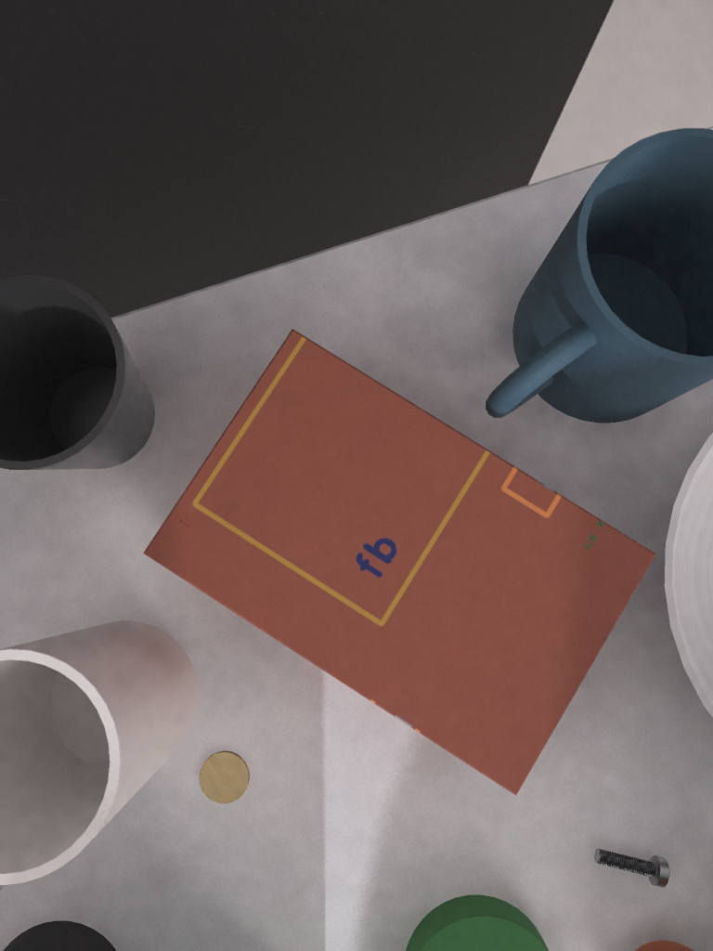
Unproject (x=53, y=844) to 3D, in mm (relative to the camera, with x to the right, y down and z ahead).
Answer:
(-94, 115, 227)

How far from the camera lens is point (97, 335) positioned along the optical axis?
295 mm

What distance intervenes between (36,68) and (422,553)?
395mm

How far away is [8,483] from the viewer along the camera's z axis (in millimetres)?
330

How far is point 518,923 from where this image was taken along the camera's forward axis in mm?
292

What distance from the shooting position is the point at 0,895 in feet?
1.013

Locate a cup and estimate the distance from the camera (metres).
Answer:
(66, 381), 0.331 metres

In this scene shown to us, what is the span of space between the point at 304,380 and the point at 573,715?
0.187 metres

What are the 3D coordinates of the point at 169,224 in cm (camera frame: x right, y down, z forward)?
(-17.1, -22.9, 66.4)

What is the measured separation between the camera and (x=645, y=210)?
298mm

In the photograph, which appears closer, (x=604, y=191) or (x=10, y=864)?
(x=10, y=864)

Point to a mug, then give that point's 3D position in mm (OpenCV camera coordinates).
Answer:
[636,280], at (130, -91, 339)

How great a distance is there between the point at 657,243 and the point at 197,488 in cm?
22.4

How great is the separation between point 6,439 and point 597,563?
0.753 ft

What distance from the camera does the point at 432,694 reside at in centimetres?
25.8

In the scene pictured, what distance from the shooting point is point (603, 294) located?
0.338 metres

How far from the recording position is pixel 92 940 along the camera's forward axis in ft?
0.986
